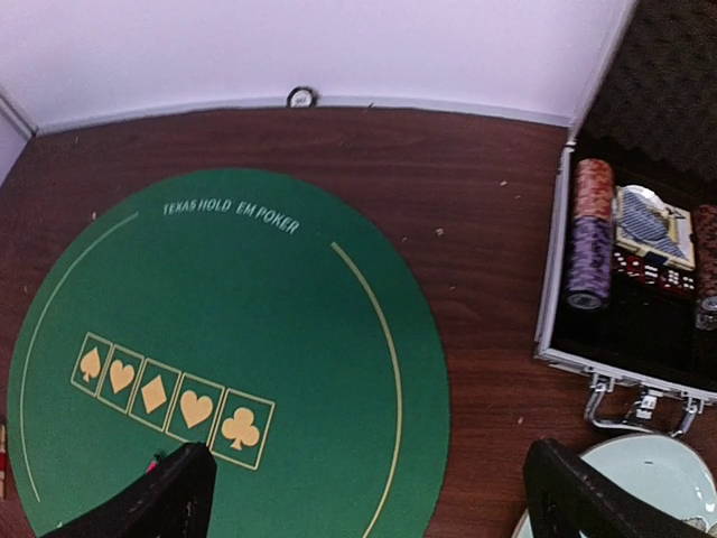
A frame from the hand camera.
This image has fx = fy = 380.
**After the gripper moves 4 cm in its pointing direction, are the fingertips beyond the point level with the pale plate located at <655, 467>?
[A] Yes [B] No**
[B]

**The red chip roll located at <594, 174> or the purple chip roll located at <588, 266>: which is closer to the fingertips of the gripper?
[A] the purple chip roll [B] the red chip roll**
[A]

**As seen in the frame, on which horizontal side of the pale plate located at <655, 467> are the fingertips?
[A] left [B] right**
[A]

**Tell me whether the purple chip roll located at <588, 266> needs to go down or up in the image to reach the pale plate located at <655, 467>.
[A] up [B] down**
[B]

